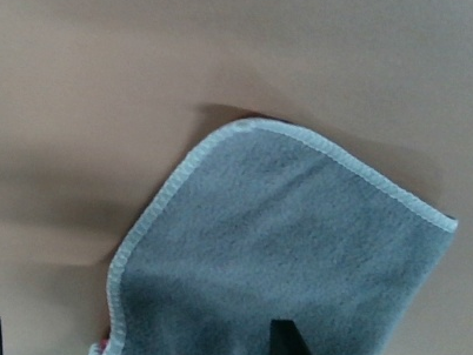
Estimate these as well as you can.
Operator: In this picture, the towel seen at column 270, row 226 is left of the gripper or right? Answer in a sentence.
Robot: To line up with the towel seen at column 270, row 226, the gripper must shift right.
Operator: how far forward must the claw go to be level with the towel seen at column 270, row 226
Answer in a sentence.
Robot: The towel seen at column 270, row 226 lies ahead of the gripper tips, along the gripper axis, by 4.2 centimetres.
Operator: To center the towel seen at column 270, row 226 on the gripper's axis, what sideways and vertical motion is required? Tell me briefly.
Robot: The gripper should go 5.6 centimetres right and 2.7 centimetres up.
